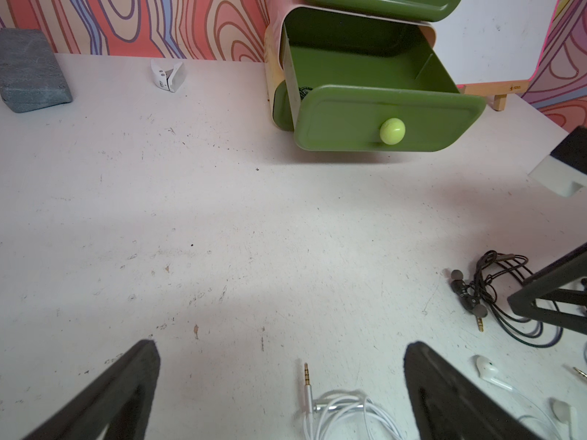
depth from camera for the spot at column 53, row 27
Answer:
The spot at column 53, row 27 sits about 394 mm away.
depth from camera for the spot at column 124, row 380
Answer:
The spot at column 124, row 380 sits about 74 mm away.
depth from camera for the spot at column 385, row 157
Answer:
The spot at column 385, row 157 sits about 387 mm away.
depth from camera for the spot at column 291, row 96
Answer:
The spot at column 291, row 96 sits about 257 mm away.
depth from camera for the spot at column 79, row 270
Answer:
The spot at column 79, row 270 sits about 214 mm away.
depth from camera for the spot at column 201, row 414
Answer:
The spot at column 201, row 414 sits about 176 mm away.
